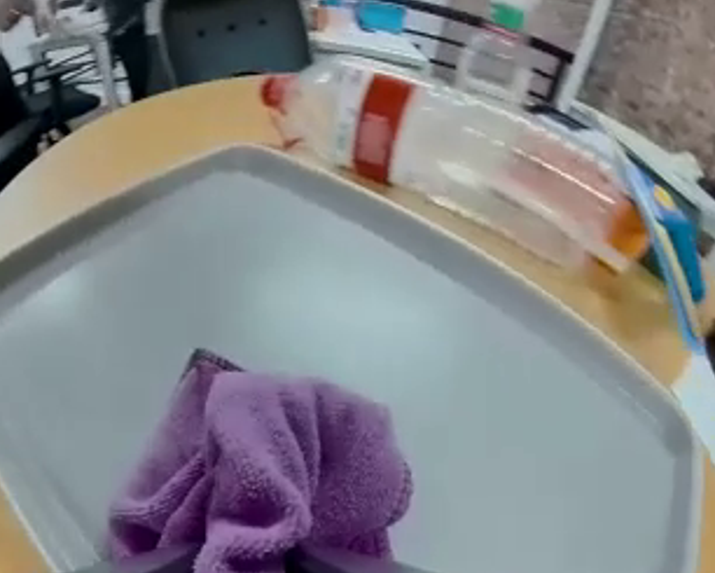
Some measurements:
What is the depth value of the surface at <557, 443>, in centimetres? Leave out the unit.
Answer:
16.7
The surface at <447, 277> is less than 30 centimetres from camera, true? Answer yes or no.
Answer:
Yes.
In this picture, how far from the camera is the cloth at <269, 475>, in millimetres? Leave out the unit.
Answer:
85
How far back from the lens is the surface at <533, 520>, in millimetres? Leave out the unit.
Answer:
134
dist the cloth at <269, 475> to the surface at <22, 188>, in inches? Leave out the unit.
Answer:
14.8
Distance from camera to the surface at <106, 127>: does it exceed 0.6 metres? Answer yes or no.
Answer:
No.
